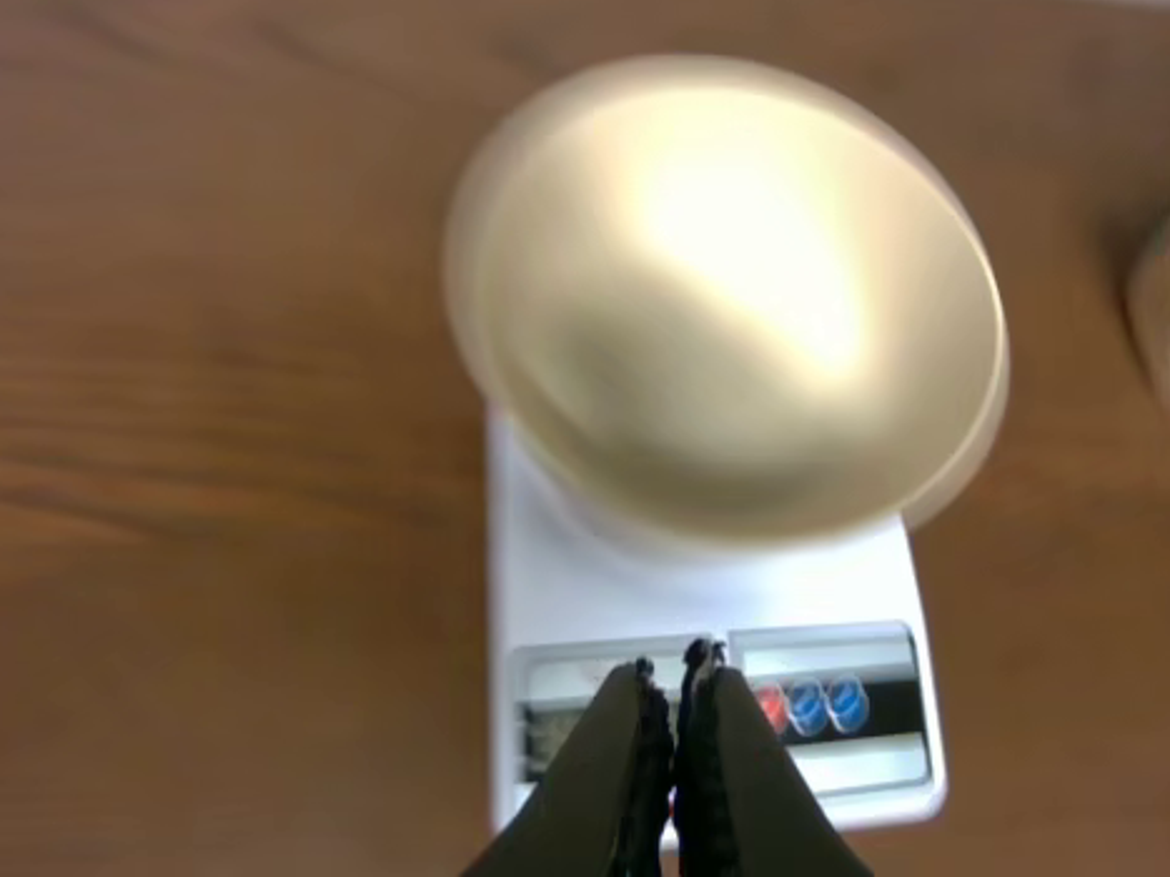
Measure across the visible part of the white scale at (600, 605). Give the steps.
True size ≈ 15.3 cm
Opposite edges: (492, 622), (923, 622)
Apparent size = 923 − 492 = 431 px
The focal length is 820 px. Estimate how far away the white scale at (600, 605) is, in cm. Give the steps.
Depth = focal length × true size ÷ apparent size = 820 × 15.3 ÷ 431 = 29.1 cm
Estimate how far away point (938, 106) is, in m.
0.439
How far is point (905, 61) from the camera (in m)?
0.449
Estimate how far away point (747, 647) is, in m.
0.282
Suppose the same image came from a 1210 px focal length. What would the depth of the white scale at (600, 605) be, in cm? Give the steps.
Depth = focal length × true size ÷ apparent size = 1210 × 15.3 ÷ 431 = 43.0 cm
